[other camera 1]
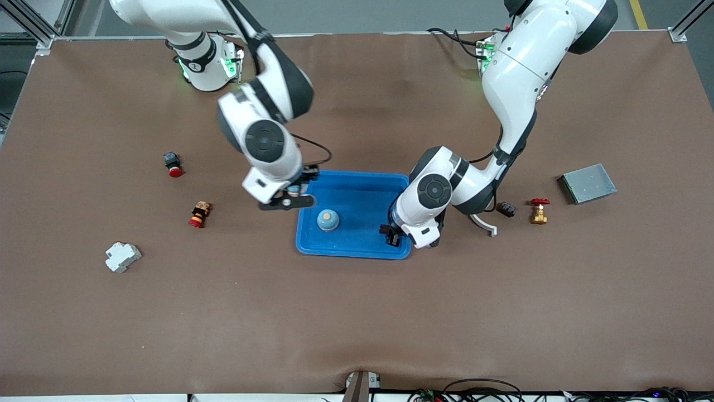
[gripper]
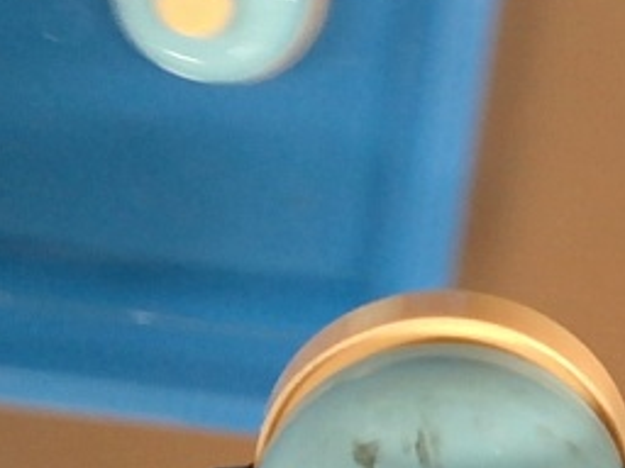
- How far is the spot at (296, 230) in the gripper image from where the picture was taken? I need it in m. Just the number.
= 0.344
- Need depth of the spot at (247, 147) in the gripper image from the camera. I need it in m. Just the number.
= 0.333
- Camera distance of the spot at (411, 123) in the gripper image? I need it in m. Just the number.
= 0.308
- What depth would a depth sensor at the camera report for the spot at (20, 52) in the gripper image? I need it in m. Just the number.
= 0.332
